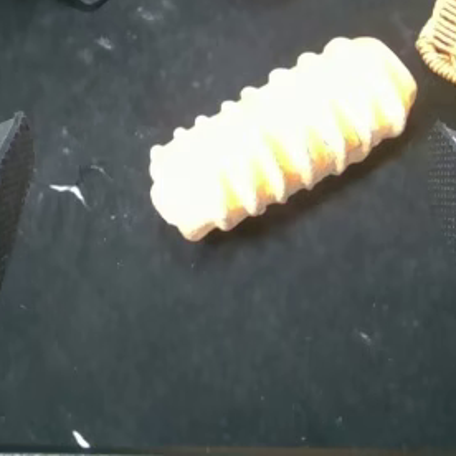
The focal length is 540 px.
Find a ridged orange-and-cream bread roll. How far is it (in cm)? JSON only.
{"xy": [306, 124], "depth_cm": 26.4}
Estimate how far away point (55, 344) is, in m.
0.269
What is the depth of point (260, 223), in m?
0.279
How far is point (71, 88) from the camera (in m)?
0.345
